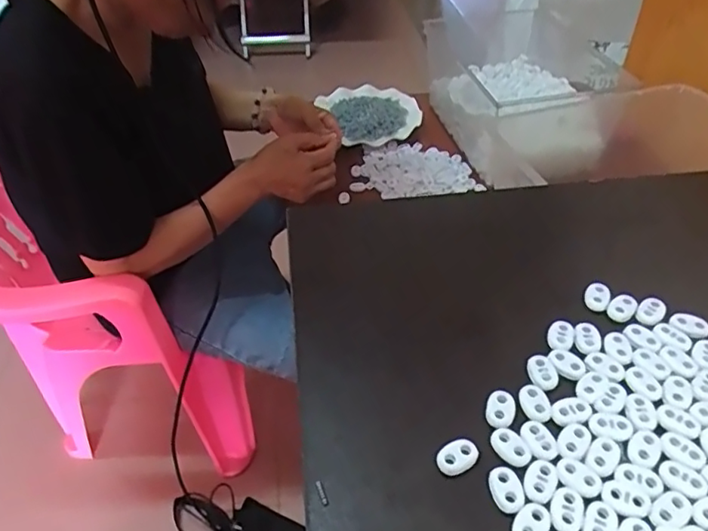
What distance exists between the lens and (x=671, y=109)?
72.6cm

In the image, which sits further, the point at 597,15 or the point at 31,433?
the point at 31,433

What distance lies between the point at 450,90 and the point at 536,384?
76.1cm

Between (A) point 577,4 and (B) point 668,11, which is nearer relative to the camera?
(B) point 668,11

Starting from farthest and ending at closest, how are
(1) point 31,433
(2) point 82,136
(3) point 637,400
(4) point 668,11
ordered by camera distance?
(1) point 31,433
(4) point 668,11
(2) point 82,136
(3) point 637,400

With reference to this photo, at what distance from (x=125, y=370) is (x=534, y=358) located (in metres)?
1.113

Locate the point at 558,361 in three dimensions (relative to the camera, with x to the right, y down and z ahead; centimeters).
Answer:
(12.1, 5.7, 34.0)

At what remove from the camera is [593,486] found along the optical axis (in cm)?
28.6

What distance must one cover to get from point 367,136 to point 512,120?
26.5 cm

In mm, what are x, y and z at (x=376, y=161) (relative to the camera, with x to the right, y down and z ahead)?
(35, -163, 895)

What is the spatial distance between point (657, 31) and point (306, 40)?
2.029 meters

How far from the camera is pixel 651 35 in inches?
37.43

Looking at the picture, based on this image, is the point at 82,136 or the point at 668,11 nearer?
the point at 82,136

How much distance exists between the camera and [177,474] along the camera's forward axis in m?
1.103

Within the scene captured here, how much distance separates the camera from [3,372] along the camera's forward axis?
1.512 metres

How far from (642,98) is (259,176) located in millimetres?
512

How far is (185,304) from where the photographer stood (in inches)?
36.71

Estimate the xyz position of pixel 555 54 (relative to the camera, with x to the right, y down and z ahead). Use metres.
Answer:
(0.413, -0.434, 1.177)

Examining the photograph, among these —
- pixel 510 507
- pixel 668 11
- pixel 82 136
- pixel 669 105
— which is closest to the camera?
pixel 510 507

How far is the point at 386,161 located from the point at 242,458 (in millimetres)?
628

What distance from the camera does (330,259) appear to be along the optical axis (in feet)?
1.315

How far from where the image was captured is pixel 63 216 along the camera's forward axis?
1115 mm

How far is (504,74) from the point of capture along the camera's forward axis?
1002mm
